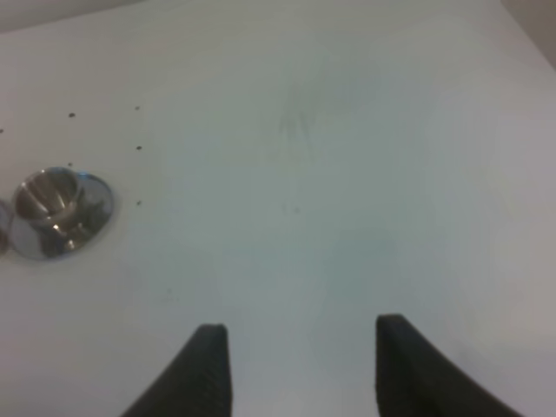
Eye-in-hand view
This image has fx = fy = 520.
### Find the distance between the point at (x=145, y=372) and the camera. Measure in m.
Approximately 0.275m.

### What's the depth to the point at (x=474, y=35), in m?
Approximately 0.427m.

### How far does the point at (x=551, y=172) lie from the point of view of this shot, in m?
Approximately 0.330m.

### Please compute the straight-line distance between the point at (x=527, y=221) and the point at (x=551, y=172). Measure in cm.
Approximately 4.5cm.

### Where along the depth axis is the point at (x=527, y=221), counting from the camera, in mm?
Approximately 309mm.

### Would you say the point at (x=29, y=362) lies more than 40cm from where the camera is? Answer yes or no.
No.

